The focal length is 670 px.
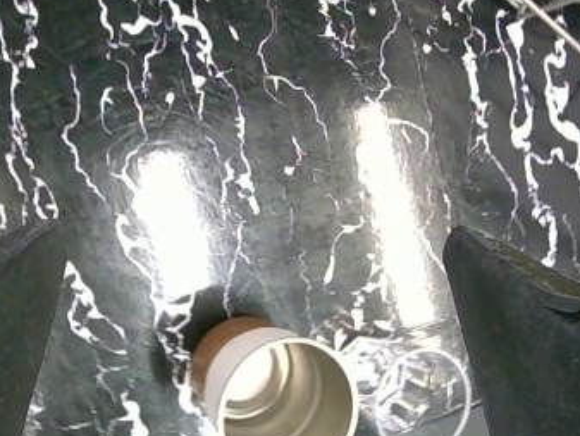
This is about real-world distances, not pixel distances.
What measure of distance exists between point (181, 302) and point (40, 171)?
0.381 feet

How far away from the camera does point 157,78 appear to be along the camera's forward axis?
0.40 m

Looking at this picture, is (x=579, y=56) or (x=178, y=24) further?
(x=579, y=56)

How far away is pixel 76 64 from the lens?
0.39 meters

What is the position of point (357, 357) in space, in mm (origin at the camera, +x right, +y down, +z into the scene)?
(44, 92, 463)

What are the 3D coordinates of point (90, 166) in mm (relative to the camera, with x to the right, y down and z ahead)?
(-119, -31, 393)

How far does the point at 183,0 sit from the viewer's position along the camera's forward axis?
40.7cm

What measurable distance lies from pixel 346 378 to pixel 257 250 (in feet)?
0.34

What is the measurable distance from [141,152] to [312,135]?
114mm

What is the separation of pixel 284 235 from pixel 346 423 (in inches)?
4.88

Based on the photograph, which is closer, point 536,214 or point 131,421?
point 131,421

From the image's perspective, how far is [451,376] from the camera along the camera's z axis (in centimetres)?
49.0

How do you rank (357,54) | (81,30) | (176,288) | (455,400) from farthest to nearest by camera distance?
(455,400) > (357,54) > (176,288) > (81,30)

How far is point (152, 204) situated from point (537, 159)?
29.4 cm

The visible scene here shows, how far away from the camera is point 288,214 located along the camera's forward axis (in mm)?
442

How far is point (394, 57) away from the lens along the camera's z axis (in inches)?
18.27

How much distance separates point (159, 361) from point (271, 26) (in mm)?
222

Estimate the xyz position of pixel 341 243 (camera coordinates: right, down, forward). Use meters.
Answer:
(0.034, 0.016, 0.457)

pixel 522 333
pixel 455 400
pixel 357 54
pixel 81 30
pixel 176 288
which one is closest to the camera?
pixel 522 333

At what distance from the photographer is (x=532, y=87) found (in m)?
0.51

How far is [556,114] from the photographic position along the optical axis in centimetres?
51.9

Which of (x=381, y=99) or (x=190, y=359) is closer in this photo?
(x=190, y=359)

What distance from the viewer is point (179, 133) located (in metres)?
0.41
